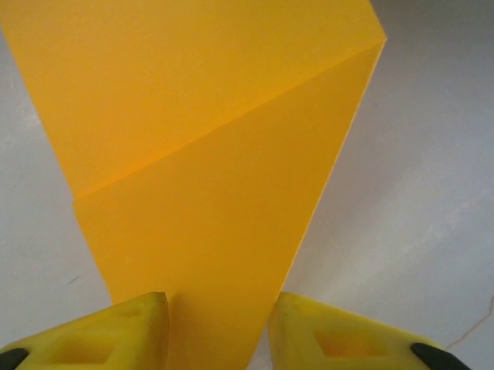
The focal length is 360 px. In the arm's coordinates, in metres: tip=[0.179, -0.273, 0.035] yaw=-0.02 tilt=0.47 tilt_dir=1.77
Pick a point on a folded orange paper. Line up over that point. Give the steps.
Folded orange paper: pixel (194, 143)
Going straight down, the gripper lands at: (217, 310)
Error right in the image ≈ -0.008 m
Error up in the image ≈ 0.046 m
Image right, in the arm's axes = (cos(yaw), sin(yaw)) = (cos(-0.02), sin(-0.02)) = (1.000, -0.020)
Image up, in the arm's axes = (-sin(yaw), cos(yaw)) = (0.020, 1.000)
Move = error right × image right + error up × image up = -0.008 × (1.000, -0.020) + 0.046 × (0.020, 1.000) = (-0.007, 0.046) m
New position = tip + move = (0.179, -0.273) + (-0.007, 0.046) = (0.172, -0.227) m
Length of the move = √((-0.007)² + 0.046²) = 0.047 m
Lined up before moving (within 0.02 m)? 0.047 ≥ 0.02, so no
